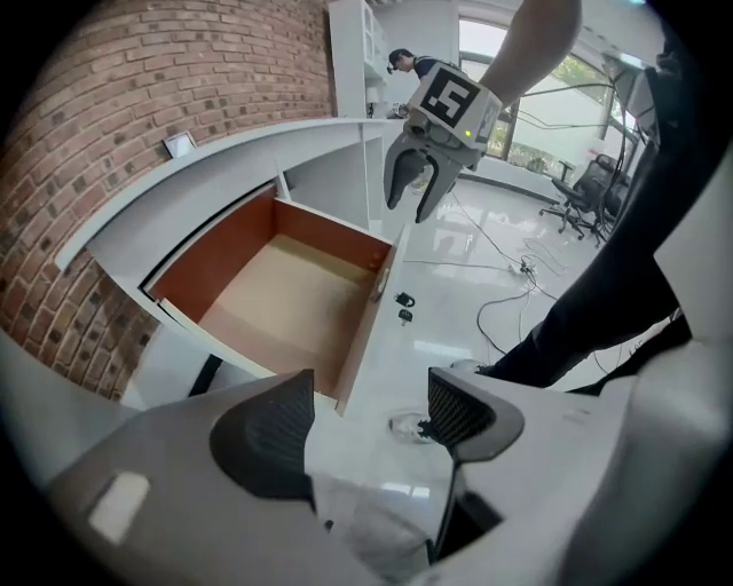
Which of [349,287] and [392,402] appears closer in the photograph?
[349,287]

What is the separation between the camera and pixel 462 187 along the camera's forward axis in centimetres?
191.9

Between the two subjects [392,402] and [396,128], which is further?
[396,128]

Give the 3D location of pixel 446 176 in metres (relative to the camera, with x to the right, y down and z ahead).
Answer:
(0.098, -0.145, 0.189)

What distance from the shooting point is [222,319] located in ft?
0.826

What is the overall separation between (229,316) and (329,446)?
54.2cm

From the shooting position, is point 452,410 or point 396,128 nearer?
point 452,410

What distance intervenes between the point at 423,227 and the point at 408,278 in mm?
575

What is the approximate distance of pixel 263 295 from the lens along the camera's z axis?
30.1 centimetres

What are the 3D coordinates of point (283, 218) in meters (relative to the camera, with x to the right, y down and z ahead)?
(-0.192, -0.159, 0.346)

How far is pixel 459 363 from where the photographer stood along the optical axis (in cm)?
58.5

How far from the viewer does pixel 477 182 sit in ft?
6.841

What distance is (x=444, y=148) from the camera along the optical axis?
6.53 inches

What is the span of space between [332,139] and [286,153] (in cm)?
21.8

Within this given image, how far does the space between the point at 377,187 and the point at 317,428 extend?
119.5 centimetres

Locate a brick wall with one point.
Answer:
[138,103]

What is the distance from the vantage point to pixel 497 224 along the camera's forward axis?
131.6 centimetres

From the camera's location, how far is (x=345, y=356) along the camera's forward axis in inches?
11.08
